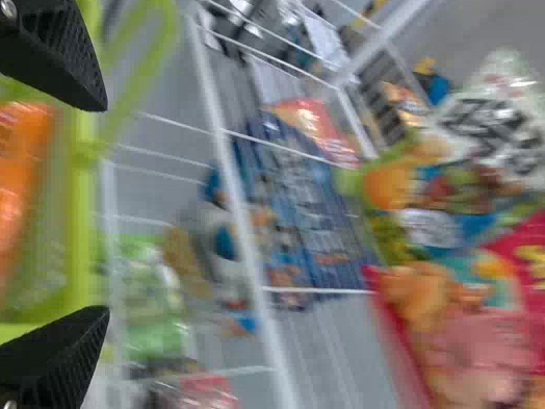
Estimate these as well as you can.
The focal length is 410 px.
The distance from the camera to point [202, 203] is 58.4 centimetres.
In this image, the depth of point [372, 289] is roughly 39.1 centimetres.
The z-distance from the camera to point [441, 150] is 40.0 centimetres.
The camera sees point [533, 106] at a depth of 37.2 centimetres.
